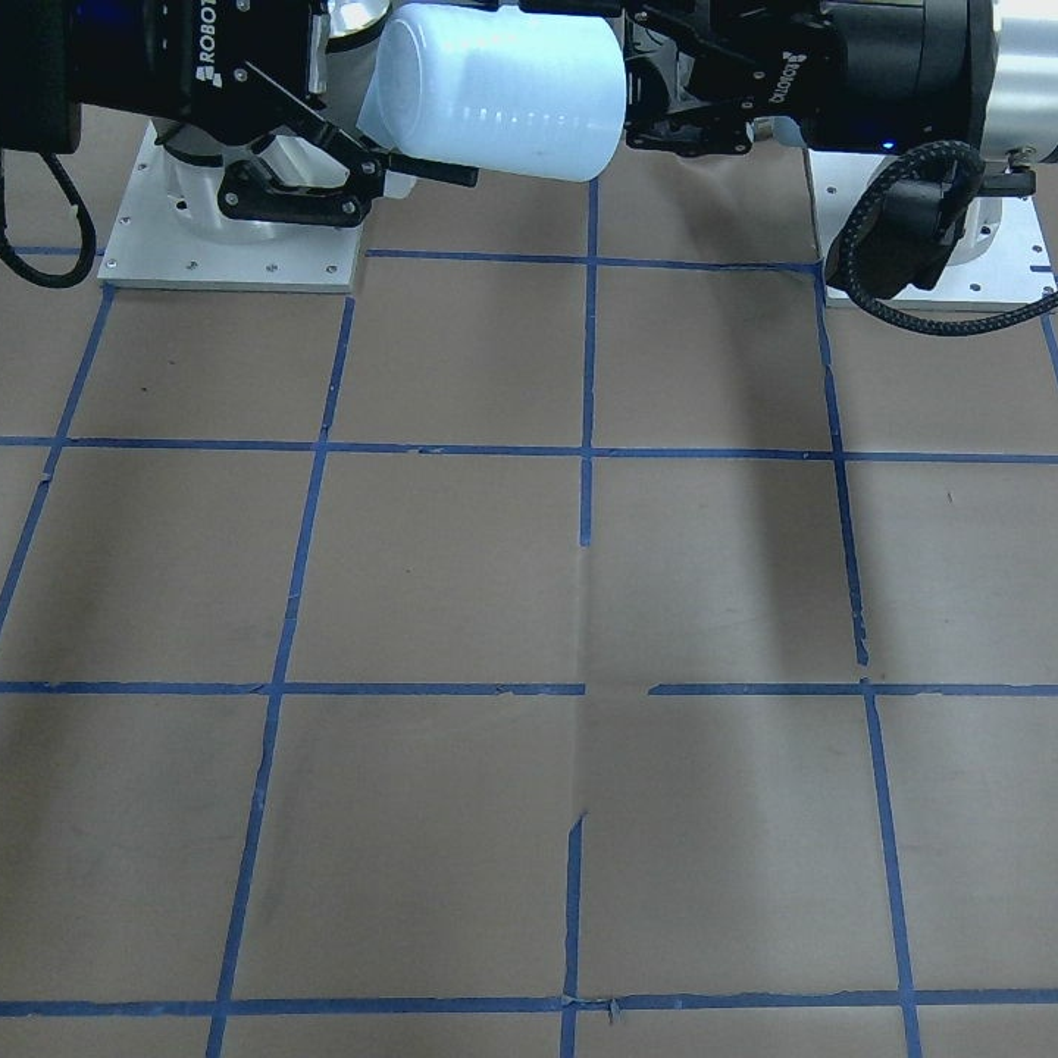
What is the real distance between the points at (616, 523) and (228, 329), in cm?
44.8
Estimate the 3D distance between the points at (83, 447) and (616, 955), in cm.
66.5
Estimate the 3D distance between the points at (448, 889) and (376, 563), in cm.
29.1
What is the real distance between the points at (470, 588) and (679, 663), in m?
0.19
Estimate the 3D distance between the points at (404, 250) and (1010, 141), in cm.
79.4
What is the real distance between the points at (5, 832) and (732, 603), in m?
0.59
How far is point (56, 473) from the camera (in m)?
0.93
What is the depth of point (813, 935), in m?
0.76
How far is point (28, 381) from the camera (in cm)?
98.2
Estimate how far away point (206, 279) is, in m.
1.04
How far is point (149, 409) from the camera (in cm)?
96.9
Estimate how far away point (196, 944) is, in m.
0.74
